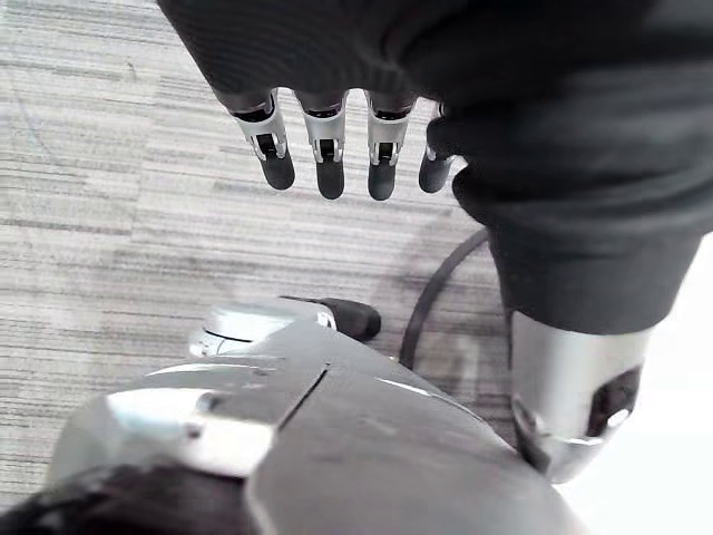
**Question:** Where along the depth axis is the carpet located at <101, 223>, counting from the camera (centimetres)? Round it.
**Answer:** Roughly 55 cm.

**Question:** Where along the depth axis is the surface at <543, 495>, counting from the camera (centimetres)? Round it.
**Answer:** Roughly 7 cm.

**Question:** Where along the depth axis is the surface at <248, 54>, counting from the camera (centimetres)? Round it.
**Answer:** Roughly 7 cm.

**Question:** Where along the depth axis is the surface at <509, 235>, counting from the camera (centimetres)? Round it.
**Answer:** Roughly 7 cm.

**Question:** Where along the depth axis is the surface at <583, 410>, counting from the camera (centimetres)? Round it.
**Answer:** Roughly 7 cm.

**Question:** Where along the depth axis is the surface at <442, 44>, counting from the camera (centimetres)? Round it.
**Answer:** Roughly 5 cm.

